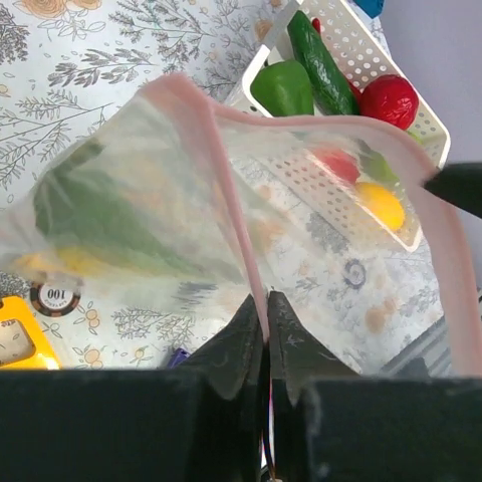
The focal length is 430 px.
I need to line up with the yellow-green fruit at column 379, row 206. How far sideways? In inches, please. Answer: 5.0 in to the right
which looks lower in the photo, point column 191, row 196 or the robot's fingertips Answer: the robot's fingertips
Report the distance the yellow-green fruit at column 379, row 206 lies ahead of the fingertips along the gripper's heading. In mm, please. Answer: 284 mm
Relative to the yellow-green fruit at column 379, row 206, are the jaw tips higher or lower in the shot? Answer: lower
